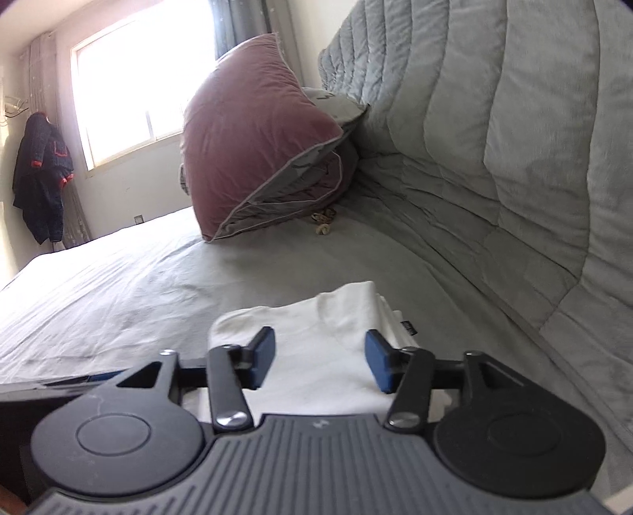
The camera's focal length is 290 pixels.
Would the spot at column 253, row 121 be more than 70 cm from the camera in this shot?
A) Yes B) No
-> B
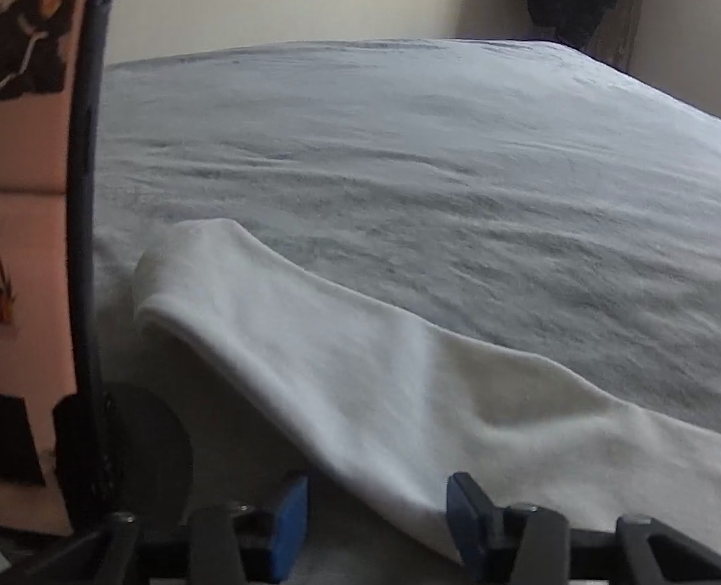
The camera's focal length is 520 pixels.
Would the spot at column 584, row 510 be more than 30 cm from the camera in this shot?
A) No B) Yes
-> A
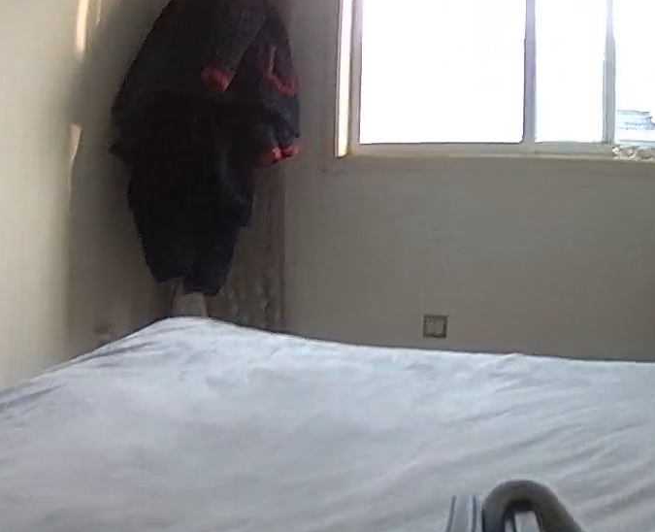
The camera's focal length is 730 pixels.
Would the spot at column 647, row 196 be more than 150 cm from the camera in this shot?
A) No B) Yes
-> B
